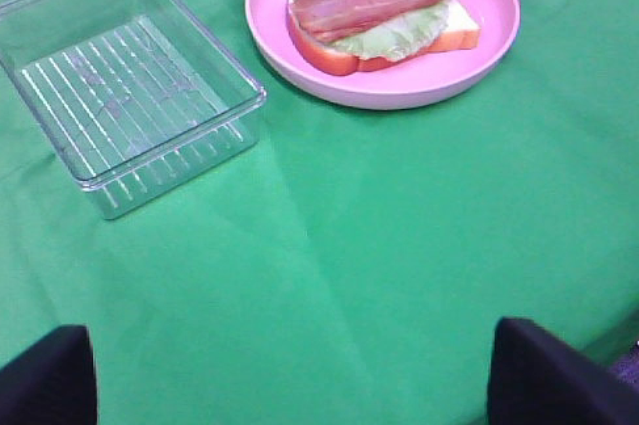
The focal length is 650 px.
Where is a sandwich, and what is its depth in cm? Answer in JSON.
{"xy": [373, 15], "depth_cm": 49.2}
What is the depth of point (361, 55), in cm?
48.0
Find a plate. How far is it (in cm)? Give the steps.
Position in the image: (431, 78)
Endpoints: (246, 13), (518, 13)
Apparent size = 518 − 246 = 272 px
Physical size ≈ 20.9 cm
Distance = focal length × physical size ÷ apparent size = 650 × 20.9 ÷ 272 = 49.9 cm
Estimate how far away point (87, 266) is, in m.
0.40
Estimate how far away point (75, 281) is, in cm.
39.8
